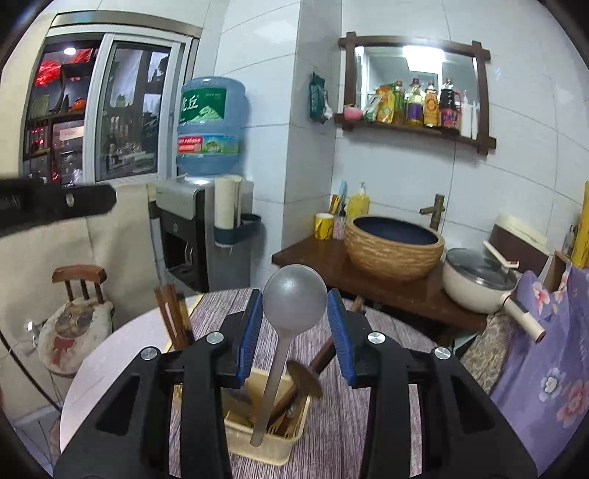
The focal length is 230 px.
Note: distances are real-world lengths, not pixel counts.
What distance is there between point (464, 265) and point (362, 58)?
105.1 centimetres

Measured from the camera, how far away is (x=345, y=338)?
81mm

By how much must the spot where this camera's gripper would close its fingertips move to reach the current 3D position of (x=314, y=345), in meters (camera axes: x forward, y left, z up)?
(0.301, -0.039, -0.186)

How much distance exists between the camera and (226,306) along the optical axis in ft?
1.72

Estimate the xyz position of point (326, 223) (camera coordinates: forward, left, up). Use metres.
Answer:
(1.025, -0.144, 0.065)

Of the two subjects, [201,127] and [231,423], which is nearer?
[231,423]

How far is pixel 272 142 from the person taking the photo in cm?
80.0

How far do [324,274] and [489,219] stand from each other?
0.80m

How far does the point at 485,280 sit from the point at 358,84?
3.351 feet

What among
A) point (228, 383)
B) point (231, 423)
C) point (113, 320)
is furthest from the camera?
point (113, 320)

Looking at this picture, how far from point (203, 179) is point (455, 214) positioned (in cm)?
106.8

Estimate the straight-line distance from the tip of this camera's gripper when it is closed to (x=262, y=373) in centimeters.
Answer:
13.3

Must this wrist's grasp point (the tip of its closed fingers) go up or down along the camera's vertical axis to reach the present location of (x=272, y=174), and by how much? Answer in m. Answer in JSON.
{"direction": "up", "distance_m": 0.276}

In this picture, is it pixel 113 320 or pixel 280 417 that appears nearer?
pixel 280 417

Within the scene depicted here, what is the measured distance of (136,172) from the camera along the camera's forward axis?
0.79 m

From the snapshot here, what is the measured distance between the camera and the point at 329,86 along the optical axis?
2.907 feet

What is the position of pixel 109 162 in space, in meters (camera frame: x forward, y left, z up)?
(0.673, 0.778, 0.316)

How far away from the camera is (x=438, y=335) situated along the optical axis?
0.60 metres

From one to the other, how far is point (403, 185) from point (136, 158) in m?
1.22

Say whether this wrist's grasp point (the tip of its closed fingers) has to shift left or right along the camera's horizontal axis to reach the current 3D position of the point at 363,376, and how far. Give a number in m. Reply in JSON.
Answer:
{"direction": "right", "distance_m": 0.022}

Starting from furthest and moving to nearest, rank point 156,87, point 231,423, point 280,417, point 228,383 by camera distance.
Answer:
point 156,87, point 280,417, point 231,423, point 228,383

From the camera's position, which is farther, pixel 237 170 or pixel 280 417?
pixel 237 170

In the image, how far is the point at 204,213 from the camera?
727mm

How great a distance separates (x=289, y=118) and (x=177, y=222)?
0.57 metres

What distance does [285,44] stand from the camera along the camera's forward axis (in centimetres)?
64.7

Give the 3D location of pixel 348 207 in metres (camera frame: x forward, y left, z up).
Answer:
(1.034, -0.250, 0.140)

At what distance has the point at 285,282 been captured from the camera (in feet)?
0.41
